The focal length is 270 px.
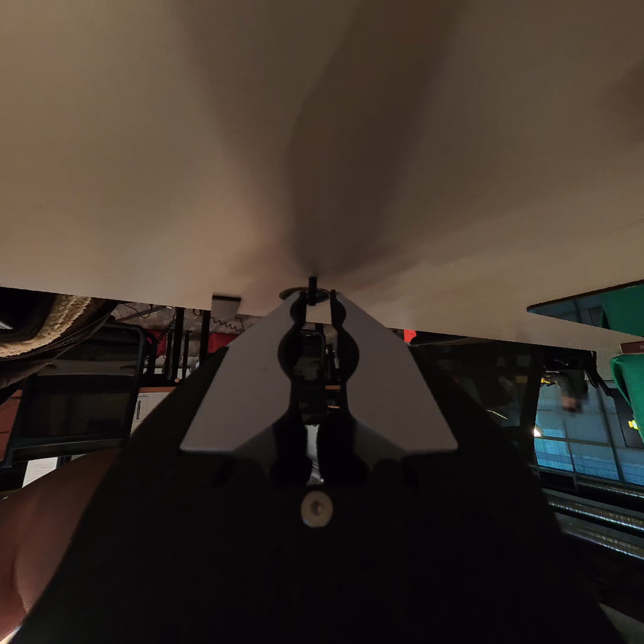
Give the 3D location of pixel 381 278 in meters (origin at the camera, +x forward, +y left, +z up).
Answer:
(0.160, -0.035, 0.026)

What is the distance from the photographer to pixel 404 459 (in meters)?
0.062

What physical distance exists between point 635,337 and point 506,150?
0.561 meters

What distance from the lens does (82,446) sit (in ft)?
4.427

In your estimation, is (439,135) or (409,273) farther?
(409,273)

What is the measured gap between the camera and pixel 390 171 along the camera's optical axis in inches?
3.14

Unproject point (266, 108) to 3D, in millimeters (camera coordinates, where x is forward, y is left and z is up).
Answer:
(61, 13, 48)

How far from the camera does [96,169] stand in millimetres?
76

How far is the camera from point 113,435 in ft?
4.620

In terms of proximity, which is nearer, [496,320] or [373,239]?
[373,239]

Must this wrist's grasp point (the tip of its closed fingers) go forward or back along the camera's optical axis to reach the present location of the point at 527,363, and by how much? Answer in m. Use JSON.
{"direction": "forward", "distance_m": 0.695}

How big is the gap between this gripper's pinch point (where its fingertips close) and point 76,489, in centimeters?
27.7

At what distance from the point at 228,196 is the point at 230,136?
0.023 meters

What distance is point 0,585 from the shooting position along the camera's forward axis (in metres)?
0.188

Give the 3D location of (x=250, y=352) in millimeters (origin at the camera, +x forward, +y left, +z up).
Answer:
(93, 25, -11)

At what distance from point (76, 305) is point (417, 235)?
50.4 cm

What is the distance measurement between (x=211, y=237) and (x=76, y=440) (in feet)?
5.724

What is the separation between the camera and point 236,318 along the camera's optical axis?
2715 millimetres

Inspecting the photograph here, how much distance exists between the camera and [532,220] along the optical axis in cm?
10.6

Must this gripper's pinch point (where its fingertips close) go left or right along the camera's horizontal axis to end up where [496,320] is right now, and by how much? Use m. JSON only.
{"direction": "right", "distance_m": 0.180}

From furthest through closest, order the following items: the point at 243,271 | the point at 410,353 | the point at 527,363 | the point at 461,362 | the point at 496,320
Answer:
1. the point at 527,363
2. the point at 461,362
3. the point at 496,320
4. the point at 243,271
5. the point at 410,353

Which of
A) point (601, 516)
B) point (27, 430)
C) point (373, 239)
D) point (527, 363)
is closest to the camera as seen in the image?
point (373, 239)

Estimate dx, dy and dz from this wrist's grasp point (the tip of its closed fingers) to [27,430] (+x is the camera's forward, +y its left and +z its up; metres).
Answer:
(1.065, 1.327, -0.503)

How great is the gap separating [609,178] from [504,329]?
0.282 metres

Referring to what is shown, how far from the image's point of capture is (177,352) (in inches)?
80.37

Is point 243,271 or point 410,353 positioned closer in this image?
point 410,353
